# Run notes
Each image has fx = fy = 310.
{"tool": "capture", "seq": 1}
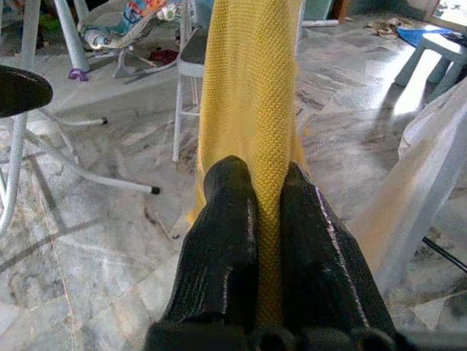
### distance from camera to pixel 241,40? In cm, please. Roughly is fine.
9 cm.

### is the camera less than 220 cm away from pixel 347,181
Yes

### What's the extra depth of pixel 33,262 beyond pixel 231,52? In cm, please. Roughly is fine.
Pixel 33,262 sits 76 cm further back.

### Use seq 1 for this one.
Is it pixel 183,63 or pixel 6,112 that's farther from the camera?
Probably pixel 183,63.

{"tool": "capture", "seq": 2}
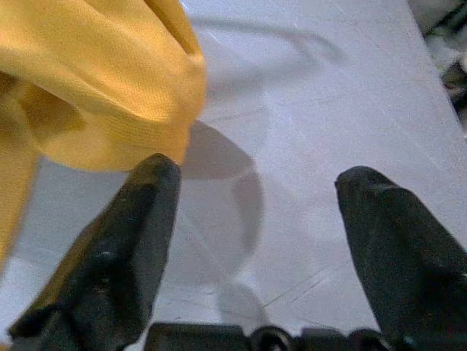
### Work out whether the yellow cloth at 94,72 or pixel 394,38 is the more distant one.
Pixel 394,38 is further.

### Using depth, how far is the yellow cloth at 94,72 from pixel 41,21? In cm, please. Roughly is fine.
Somewhere around 2 cm.

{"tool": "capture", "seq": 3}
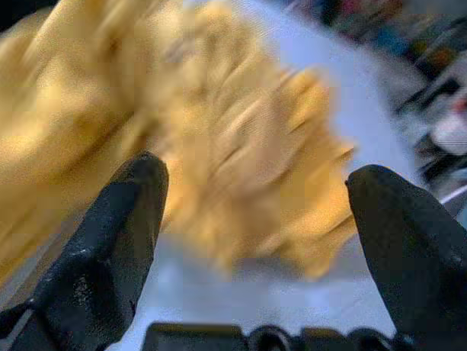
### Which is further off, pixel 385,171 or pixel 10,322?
It's pixel 385,171.

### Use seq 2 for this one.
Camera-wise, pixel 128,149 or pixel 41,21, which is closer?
The nearer one is pixel 41,21.

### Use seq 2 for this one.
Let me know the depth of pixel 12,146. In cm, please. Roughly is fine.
14 cm, roughly.

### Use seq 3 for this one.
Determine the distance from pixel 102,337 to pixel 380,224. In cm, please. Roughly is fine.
Close to 7 cm.

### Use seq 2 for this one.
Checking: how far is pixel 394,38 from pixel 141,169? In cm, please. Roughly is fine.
Around 45 cm, point to point.

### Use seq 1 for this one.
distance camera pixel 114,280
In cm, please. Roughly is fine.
Around 85 cm.

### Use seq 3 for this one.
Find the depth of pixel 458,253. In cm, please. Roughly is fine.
Roughly 6 cm from the viewpoint.

